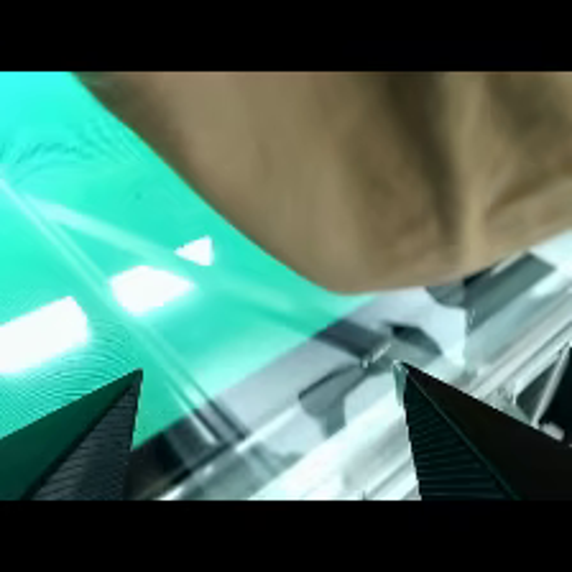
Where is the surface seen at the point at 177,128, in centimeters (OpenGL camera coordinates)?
(-2.7, 5.1, -18.8)

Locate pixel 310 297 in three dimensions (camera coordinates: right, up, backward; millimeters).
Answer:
(21, -1, -289)

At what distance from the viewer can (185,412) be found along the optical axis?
0.273 metres

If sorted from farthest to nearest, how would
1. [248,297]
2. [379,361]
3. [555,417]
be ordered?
[555,417] → [379,361] → [248,297]

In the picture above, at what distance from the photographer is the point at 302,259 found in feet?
0.878

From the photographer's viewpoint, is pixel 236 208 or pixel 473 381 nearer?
pixel 236 208

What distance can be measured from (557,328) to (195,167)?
462 millimetres

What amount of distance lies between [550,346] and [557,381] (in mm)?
70

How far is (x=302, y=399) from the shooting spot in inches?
13.11

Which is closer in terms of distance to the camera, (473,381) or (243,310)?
(243,310)

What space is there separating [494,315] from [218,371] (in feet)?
0.825

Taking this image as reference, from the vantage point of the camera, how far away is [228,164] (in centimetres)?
20.9

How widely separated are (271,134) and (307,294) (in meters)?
0.093

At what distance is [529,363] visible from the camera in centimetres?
52.9

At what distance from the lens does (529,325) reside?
0.504m

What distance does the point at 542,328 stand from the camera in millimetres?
536

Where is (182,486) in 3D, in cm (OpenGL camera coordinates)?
(-4.1, -9.4, -30.3)

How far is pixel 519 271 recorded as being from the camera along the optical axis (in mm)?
444

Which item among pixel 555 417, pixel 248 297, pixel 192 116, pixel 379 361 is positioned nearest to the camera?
pixel 192 116

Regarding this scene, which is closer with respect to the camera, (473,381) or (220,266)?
(220,266)

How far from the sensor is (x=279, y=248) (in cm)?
25.3

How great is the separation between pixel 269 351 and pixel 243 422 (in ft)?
0.144
